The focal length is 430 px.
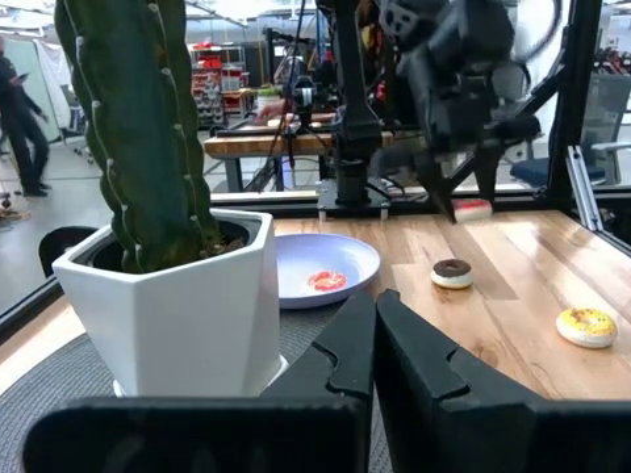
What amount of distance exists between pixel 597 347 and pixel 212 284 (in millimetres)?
338

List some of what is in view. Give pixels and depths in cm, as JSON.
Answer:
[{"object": "brown donut", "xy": [451, 273], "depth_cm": 48.4}]

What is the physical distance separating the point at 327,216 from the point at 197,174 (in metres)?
0.478

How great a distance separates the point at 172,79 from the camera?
24.3 cm

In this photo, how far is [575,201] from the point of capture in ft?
2.354

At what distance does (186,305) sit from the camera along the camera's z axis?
25.3cm

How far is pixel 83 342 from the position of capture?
1.354ft

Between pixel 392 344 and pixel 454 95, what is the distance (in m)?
0.409

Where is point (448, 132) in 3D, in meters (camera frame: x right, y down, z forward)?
(0.136, -0.106, 0.427)

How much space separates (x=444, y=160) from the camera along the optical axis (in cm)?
45.5

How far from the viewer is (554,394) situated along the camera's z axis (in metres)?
0.312

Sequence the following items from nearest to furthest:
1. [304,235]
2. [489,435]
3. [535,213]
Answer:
[489,435]
[304,235]
[535,213]

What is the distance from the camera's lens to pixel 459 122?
1.400 feet

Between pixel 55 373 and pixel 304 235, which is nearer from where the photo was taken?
pixel 55 373

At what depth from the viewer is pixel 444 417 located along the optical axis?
0.056 m

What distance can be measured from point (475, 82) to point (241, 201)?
49.0 centimetres

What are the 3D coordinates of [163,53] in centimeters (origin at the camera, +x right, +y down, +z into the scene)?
(-8.2, -10.0, 23.6)

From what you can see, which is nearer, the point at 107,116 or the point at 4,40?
the point at 107,116
